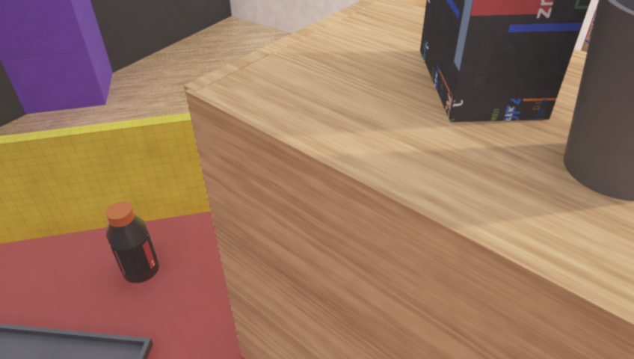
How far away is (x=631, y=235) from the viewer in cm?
22.8

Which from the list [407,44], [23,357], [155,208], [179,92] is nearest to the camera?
[407,44]

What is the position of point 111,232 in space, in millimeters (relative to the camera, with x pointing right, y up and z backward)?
(-245, -64, -585)

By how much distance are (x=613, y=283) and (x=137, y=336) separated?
0.502 meters

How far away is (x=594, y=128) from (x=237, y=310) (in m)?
0.366

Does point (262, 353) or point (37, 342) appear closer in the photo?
point (262, 353)

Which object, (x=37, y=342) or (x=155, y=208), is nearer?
(x=37, y=342)

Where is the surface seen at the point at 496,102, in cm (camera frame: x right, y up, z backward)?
(10.7, 4.6, -29.3)

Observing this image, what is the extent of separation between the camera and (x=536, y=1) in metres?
0.254

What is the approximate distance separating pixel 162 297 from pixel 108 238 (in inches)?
3.94

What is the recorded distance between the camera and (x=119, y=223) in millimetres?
576

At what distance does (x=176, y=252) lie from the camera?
0.674 metres

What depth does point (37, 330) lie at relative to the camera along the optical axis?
56.9 centimetres

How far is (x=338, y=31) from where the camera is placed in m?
0.407

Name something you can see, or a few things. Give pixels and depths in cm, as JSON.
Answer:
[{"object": "bottle", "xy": [131, 243], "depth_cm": 59.0}]

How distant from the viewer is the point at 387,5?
44.8 cm

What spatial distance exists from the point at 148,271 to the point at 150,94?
226.9 centimetres

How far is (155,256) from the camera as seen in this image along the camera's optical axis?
64.3cm
